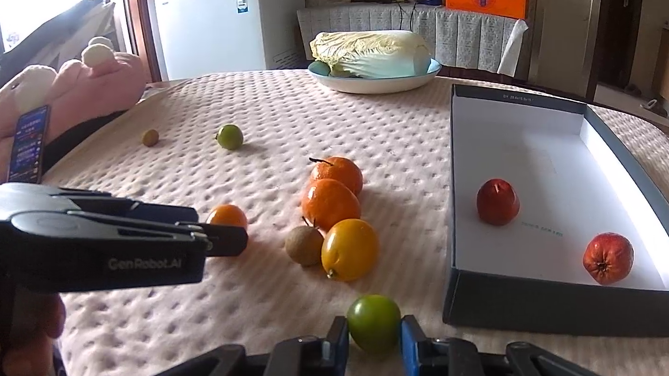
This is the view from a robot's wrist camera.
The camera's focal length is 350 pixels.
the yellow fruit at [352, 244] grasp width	3.1 cm.
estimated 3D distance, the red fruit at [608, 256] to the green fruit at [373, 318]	14.5 cm.
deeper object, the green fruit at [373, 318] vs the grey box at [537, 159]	The grey box.
